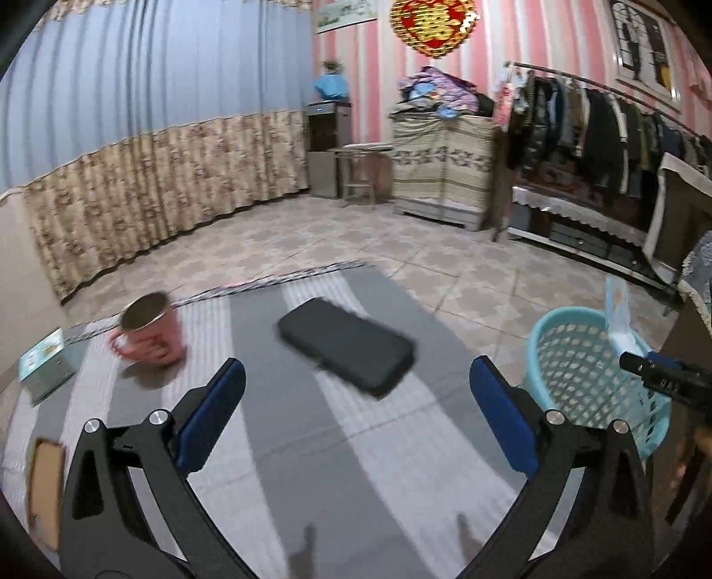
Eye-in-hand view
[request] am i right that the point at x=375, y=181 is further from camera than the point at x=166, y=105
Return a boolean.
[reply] True
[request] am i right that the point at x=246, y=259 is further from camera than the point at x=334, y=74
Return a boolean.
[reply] False
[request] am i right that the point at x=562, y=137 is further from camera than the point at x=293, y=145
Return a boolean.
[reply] False
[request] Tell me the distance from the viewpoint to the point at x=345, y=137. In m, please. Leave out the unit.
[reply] 2.51
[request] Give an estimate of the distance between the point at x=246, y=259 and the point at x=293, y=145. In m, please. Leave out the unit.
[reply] 1.65
